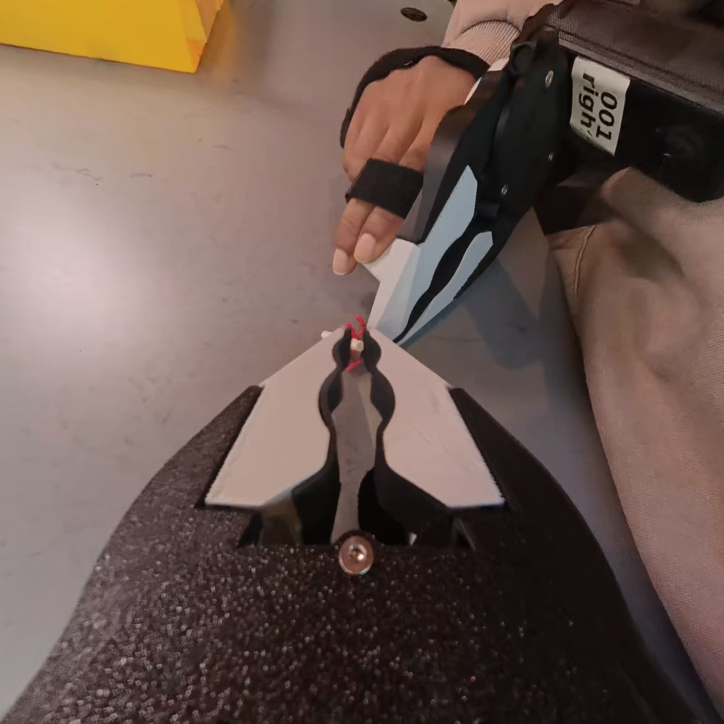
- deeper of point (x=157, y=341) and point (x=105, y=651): point (x=157, y=341)
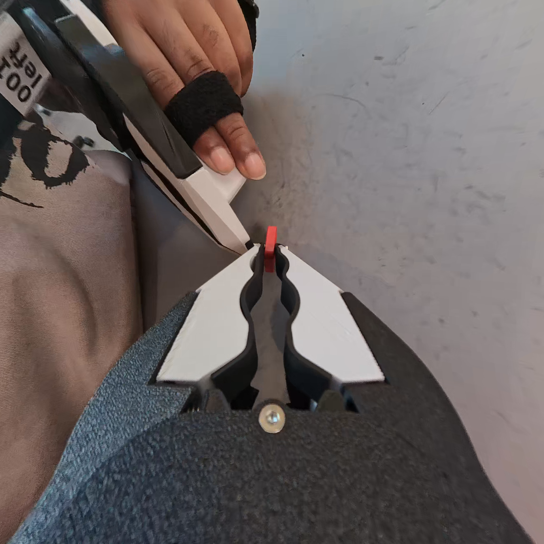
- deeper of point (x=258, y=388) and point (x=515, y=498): point (x=258, y=388)
